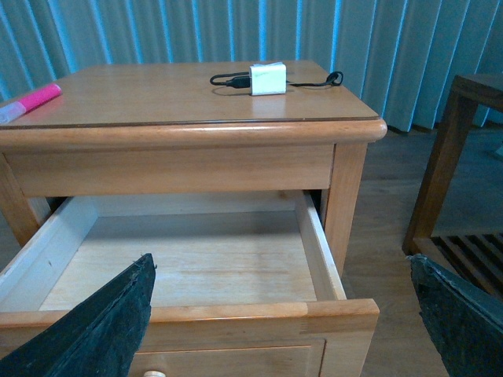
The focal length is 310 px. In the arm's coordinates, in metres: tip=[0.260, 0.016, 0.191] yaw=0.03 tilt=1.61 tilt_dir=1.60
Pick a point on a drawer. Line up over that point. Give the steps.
Drawer: at (314, 244)
Spot straight below the gripper: below the picture
Gap right in the picture ≈ 0.062 m
Gap up in the picture ≈ 0.226 m
Picture right, in the arm's axes = (cos(yaw), sin(yaw)) = (cos(0.03), sin(0.03)) = (1.000, 0.030)
Picture up, in the arm's axes = (-sin(yaw), cos(yaw)) = (-0.030, 1.000)
Move = gap right × picture right + gap up × picture up = 0.062 × (1.000, 0.030) + 0.226 × (-0.030, 1.000) = (0.055, 0.228) m
New position = tip + move = (0.260, 0.016) + (0.055, 0.228) = (0.315, 0.244) m
Length of the move = √(0.055² + 0.228²) = 0.235 m
Lined up before the move (within 0.02 m)? 0.235 ≥ 0.02, so no
